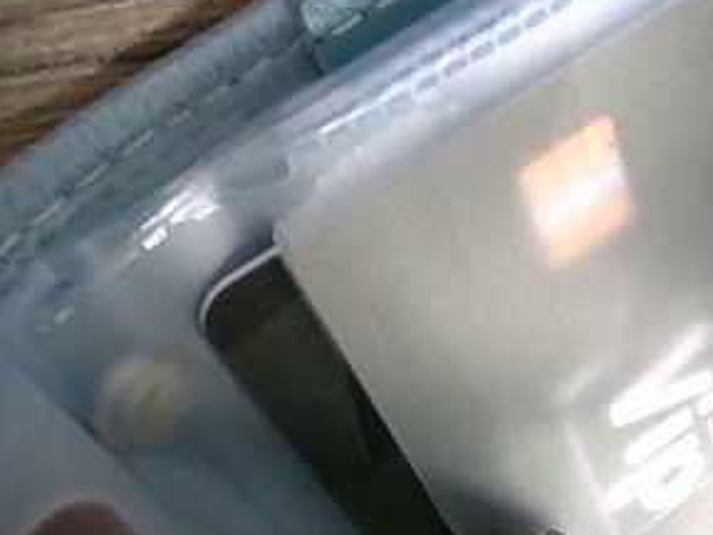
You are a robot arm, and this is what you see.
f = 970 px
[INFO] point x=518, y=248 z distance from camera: 7.1 cm
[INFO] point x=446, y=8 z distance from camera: 6.2 cm
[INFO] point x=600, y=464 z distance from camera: 9.0 cm
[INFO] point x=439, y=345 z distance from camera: 7.2 cm
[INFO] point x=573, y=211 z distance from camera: 7.2 cm
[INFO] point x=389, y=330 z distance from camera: 6.9 cm
